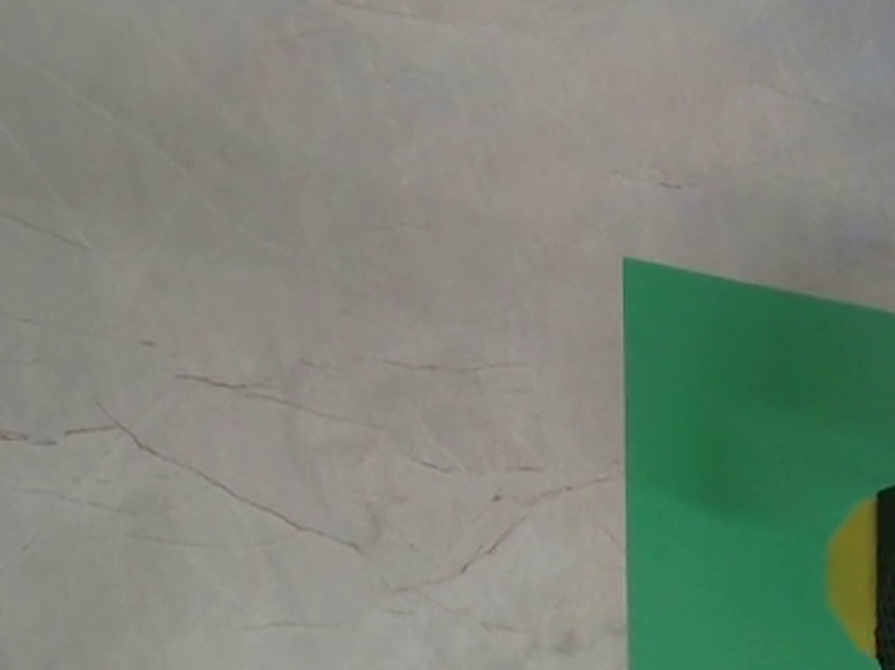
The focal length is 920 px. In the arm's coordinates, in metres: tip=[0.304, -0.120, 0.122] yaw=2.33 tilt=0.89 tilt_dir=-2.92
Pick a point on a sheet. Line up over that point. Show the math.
Sheet: pixel (764, 481)
Going straight down, the gripper lands at: (137, 556)
Error right in the picture ≈ 0.182 m
Error up in the picture ≈ 0.016 m
Picture right, in the arm's axes = (cos(yaw), sin(yaw)) = (cos(2.33), sin(2.33)) = (-0.688, 0.725)
Picture up, in the arm's axes = (-sin(yaw), cos(yaw)) = (-0.725, -0.688)
Move = error right × picture right + error up × picture up = 0.182 × (-0.688, 0.725) + 0.016 × (-0.725, -0.688) = (-0.137, 0.121) m
Goal = tip + move = (0.304, -0.120) + (-0.137, 0.121) = (0.167, 0.001) m
Length of the move = √((-0.137)² + 0.121²) = 0.183 m
Lined up before moving (within 0.02 m)? 0.183 ≥ 0.02, so no
